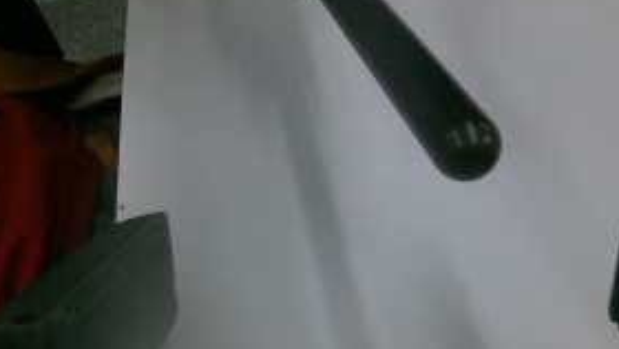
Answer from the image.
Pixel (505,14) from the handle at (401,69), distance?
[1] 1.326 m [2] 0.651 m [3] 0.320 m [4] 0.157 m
4
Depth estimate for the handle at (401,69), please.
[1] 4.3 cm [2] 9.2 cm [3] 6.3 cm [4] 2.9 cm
2
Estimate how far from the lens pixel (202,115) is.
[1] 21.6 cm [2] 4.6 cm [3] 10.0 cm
1
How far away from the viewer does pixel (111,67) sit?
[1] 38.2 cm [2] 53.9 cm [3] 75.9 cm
1
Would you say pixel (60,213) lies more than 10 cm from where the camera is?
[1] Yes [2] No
1
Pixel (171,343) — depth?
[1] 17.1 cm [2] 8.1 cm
1
